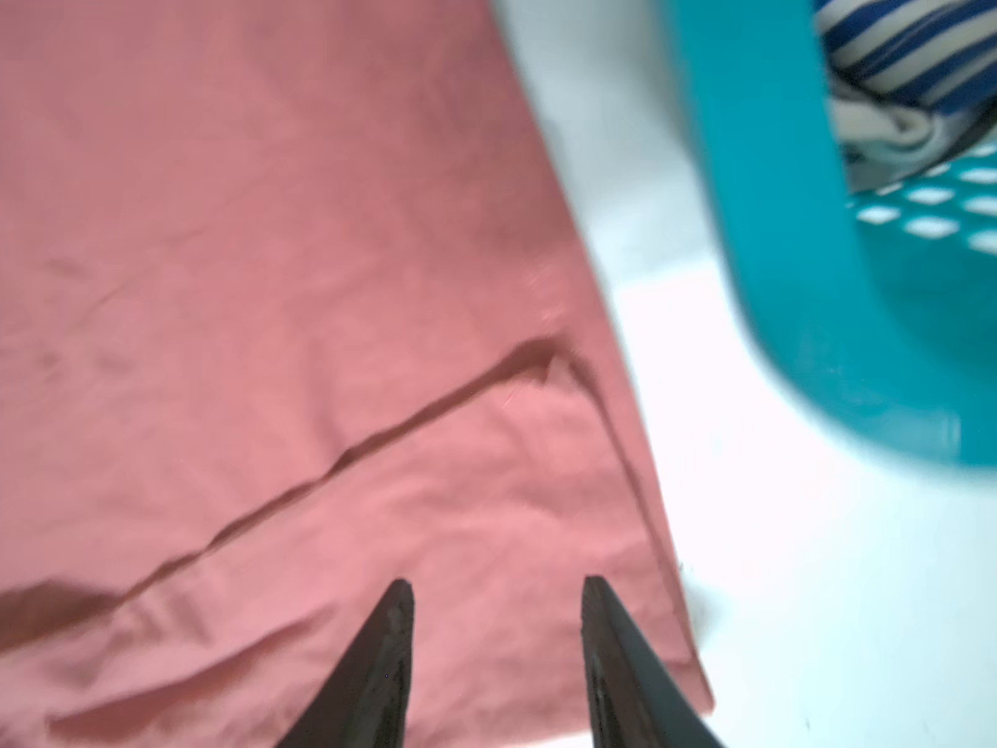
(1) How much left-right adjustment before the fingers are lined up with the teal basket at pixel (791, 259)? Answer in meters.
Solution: 0.03 m right
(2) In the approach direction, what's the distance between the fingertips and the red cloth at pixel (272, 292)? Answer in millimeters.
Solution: approximately 96 mm
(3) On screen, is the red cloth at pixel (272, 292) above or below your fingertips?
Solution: above
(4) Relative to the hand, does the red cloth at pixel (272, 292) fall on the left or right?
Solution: left
